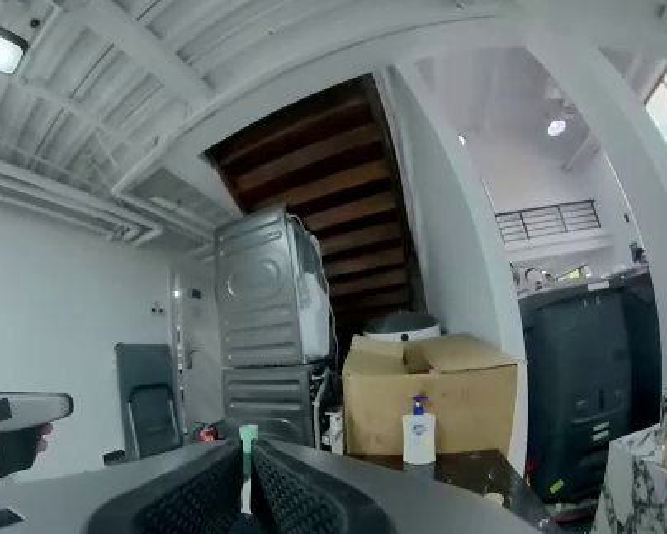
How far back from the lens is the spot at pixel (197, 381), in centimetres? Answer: Its depth is about 240 centimetres.
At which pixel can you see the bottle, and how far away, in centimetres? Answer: (420, 433), 64 centimetres
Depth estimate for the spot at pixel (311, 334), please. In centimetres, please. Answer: Maybe 119 centimetres.
